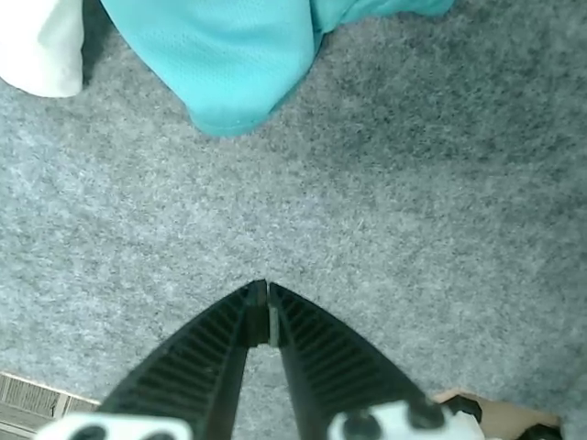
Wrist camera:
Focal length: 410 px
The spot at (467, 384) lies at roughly 0.213 m from the camera.
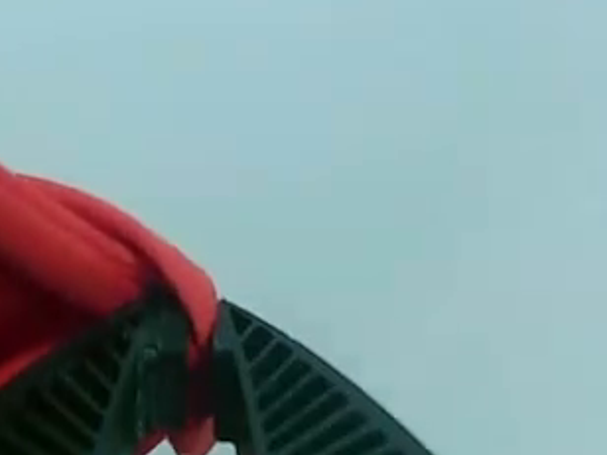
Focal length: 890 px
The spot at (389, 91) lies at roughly 0.397 m from the camera.
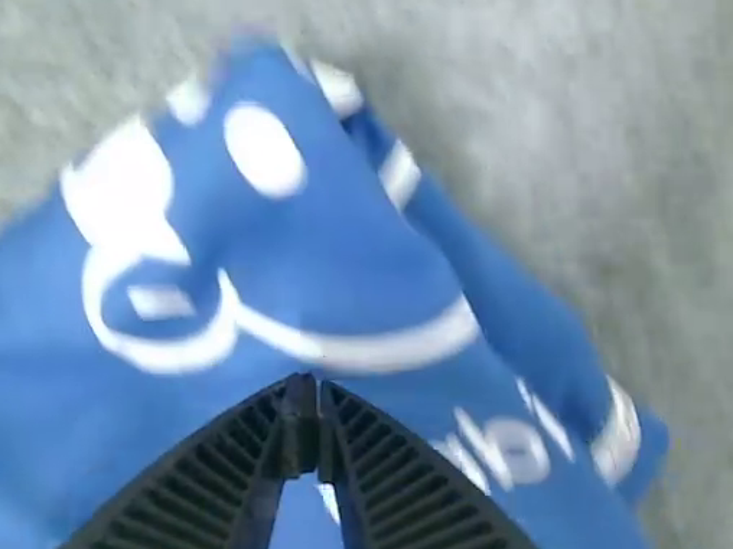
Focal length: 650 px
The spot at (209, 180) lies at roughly 0.134 m from the camera.
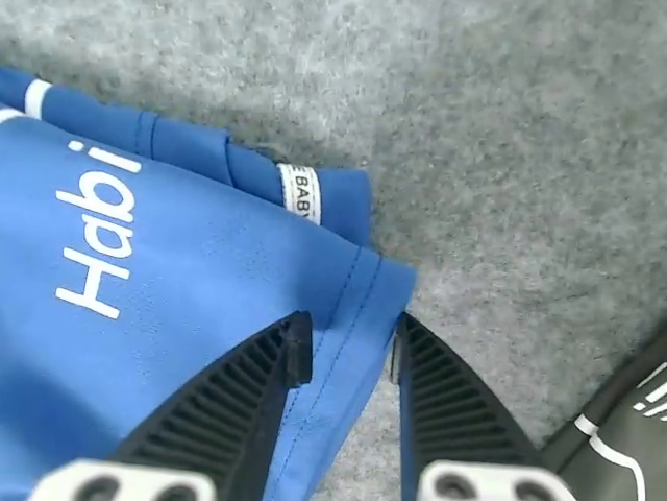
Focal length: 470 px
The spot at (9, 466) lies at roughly 0.151 m from the camera.
